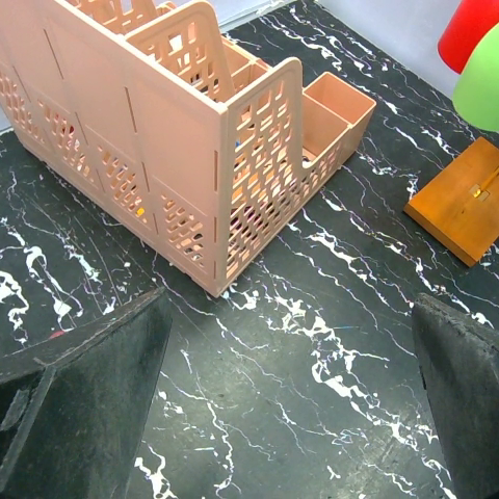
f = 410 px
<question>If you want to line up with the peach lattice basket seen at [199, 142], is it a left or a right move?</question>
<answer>Left</answer>
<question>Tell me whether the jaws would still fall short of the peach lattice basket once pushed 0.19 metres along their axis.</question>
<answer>No</answer>
